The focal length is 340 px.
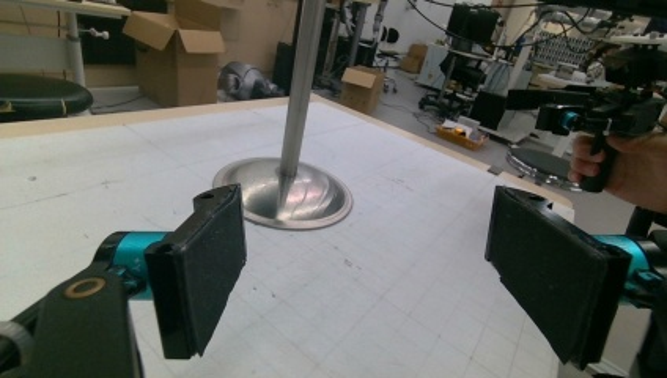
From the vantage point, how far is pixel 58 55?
162.7 cm

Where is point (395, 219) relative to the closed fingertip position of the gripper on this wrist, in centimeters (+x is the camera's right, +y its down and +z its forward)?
(5.7, 2.6, 25.5)

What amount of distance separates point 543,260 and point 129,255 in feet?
0.30

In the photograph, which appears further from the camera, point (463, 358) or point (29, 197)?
point (29, 197)

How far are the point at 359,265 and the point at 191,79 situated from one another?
2210 millimetres

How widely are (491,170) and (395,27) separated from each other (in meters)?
4.22

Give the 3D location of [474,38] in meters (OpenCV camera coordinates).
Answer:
(1.280, -1.367, 3.090)

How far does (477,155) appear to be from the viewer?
8.895ft

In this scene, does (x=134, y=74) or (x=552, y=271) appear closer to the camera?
(x=552, y=271)

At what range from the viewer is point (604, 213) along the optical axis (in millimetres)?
2279

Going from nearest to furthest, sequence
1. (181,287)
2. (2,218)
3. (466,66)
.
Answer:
(181,287) → (2,218) → (466,66)

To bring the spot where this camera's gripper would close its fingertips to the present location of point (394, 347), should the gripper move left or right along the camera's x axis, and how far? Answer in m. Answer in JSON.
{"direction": "right", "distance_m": 0.030}

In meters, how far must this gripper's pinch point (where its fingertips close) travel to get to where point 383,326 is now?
0.15

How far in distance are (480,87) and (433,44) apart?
778mm

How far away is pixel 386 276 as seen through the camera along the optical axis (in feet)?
0.93

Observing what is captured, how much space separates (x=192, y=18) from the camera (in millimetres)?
2241

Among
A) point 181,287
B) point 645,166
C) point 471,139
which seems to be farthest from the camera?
point 471,139

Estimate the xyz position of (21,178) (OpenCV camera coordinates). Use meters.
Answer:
(-0.271, -0.009, 0.294)

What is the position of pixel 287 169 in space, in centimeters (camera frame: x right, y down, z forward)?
(-4.9, -2.0, 35.7)

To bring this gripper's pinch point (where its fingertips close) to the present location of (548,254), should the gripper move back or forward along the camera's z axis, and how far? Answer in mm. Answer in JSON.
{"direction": "back", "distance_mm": 37}

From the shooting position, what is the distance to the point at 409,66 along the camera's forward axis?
450.0 centimetres

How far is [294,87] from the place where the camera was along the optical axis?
1.051ft

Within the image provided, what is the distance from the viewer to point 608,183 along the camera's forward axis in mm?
375

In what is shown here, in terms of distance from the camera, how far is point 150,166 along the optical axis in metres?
0.36

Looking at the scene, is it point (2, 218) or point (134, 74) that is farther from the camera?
point (134, 74)

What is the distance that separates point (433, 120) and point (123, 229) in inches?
134.96

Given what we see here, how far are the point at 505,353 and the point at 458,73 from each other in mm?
3895
